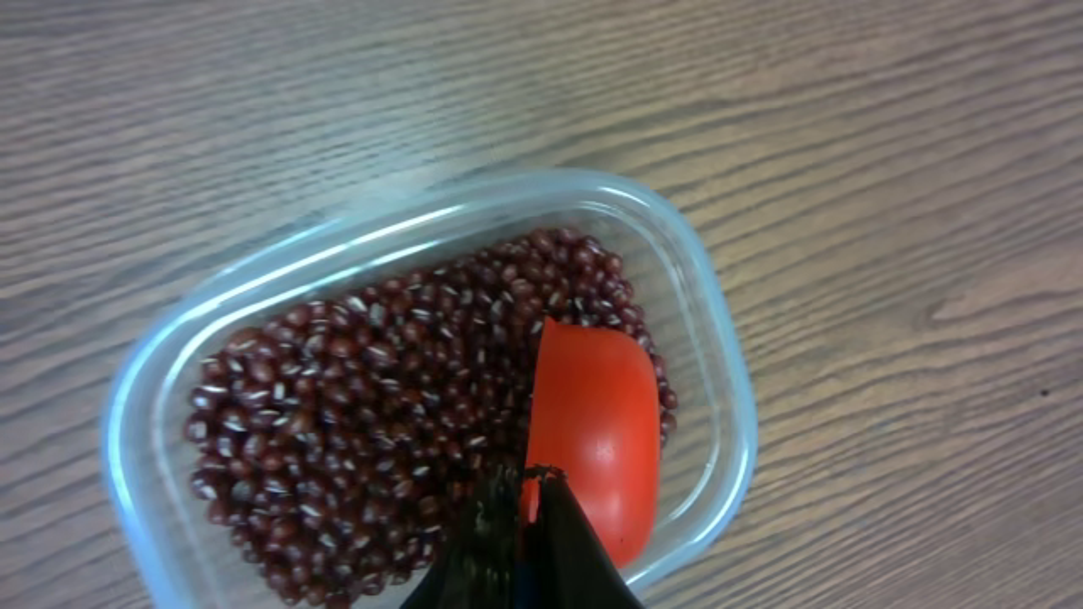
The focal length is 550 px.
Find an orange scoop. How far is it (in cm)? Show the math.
Location: (596, 388)
Edge pixels: (528, 437), (658, 451)
Size in the image = sqrt((658 - 528)**2 + (451 - 437)**2) = 131 px
True size ~ 3.0 cm
Depth = focal length * true size / size in the image = 550 * 3.0 / 131 = 12.6 cm
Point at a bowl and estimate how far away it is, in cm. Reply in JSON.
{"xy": [356, 251], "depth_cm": 13.4}
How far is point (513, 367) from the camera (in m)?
0.177
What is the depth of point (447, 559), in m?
0.064
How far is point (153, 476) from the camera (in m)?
0.127
